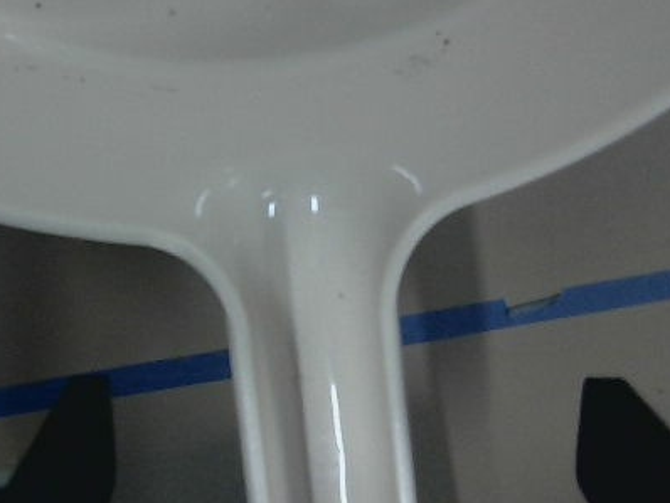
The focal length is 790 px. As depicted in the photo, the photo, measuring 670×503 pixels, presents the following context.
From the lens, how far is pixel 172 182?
0.507 ft

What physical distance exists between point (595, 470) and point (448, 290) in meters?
0.09

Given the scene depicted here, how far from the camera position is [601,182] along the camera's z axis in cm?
21.1

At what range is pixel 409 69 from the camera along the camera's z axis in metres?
0.18

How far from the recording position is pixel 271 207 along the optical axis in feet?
0.50

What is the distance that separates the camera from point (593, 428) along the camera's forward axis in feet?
0.47

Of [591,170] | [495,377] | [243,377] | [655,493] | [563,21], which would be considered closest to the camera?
[655,493]

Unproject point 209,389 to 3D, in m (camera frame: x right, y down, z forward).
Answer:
(-0.036, 0.039, 0.225)

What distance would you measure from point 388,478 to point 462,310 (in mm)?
85

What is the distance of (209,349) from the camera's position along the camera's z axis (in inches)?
8.64

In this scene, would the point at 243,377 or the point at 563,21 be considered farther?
the point at 563,21

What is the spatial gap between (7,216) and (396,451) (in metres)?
0.08

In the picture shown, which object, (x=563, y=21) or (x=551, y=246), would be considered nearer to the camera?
(x=563, y=21)

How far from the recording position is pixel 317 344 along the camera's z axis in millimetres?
145

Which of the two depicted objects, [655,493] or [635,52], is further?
[635,52]

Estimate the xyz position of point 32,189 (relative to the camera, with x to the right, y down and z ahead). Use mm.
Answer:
(-55, -11, 141)

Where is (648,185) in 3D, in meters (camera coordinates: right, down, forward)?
(0.083, -0.018, 0.213)

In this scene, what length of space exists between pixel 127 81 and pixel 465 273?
0.10 metres

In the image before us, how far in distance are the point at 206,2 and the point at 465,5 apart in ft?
0.20

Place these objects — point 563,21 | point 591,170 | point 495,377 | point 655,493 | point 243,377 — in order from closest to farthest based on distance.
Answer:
point 655,493 → point 243,377 → point 563,21 → point 591,170 → point 495,377

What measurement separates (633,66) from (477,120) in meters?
0.03

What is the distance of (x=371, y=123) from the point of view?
0.17 metres

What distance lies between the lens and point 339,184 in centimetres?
15.6
